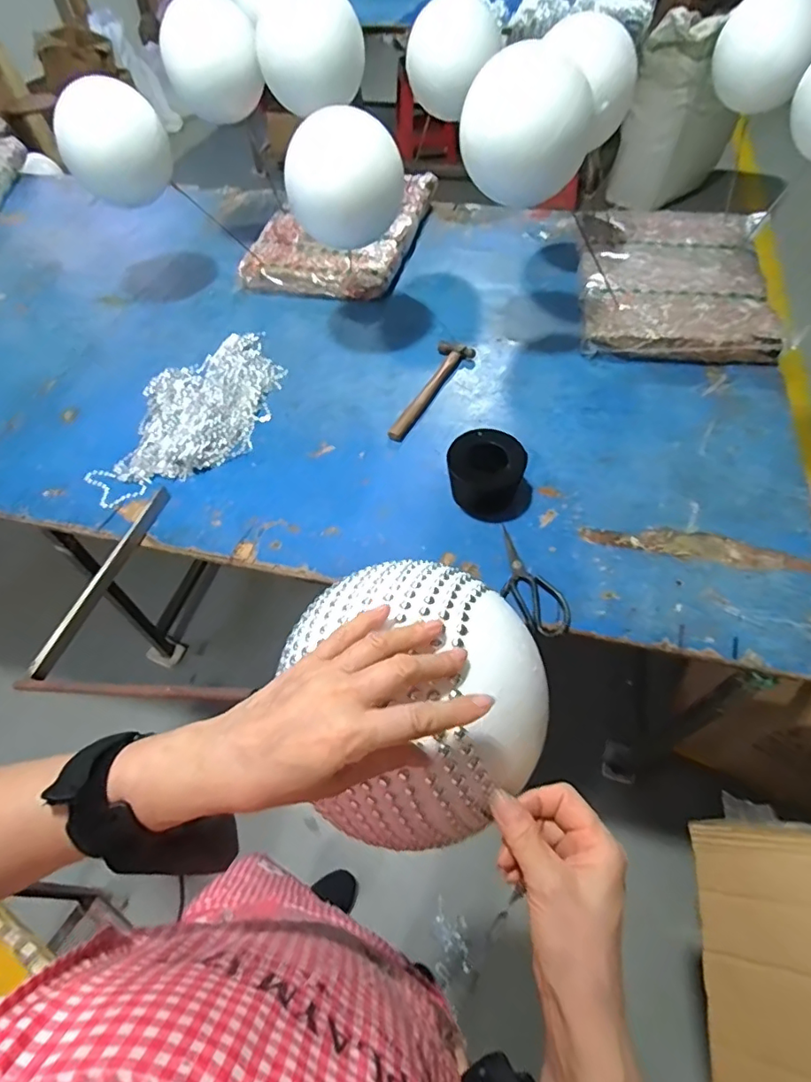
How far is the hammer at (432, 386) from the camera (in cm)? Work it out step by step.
Edges: (468, 346), (388, 437)
Physical size parallel to the image plane ≈ 22.4 cm
Apparent size = sqrt((468 - 388)^2 + (437 - 346)^2) = 121 px
Focal length ≈ 540 px
Distance = focal length * physical size / apparent size = 540 * 22.4 / 121 = 100.0 cm
